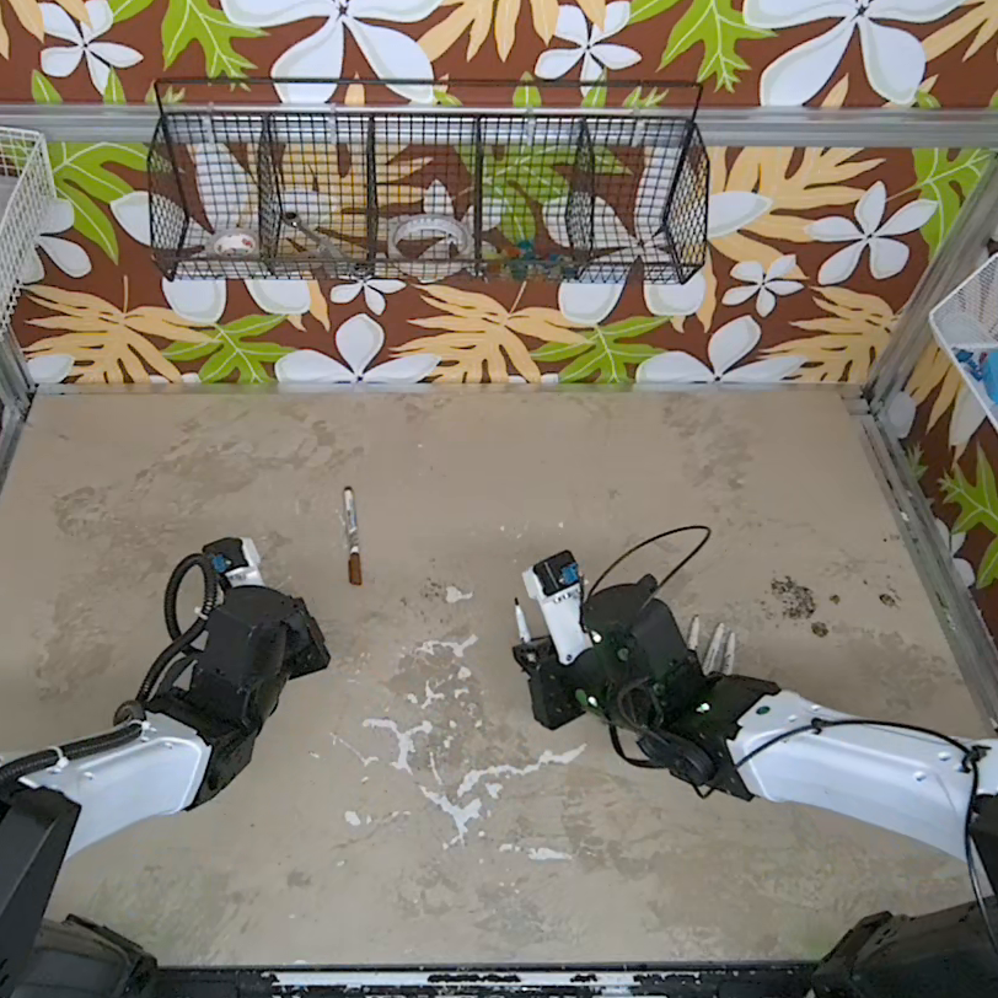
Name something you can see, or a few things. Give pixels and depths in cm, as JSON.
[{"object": "black wire basket", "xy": [375, 178], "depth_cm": 98.3}]
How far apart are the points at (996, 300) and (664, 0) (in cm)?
52.7
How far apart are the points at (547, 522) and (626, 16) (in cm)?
54.6
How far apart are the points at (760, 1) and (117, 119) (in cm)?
65.1
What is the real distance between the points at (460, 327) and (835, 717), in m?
0.722
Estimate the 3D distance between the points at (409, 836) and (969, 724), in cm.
59.7
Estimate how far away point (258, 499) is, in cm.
111.4
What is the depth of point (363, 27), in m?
0.879
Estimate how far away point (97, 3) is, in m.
0.862
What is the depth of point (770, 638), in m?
0.996
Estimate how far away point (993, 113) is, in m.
0.951
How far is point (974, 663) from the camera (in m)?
0.997
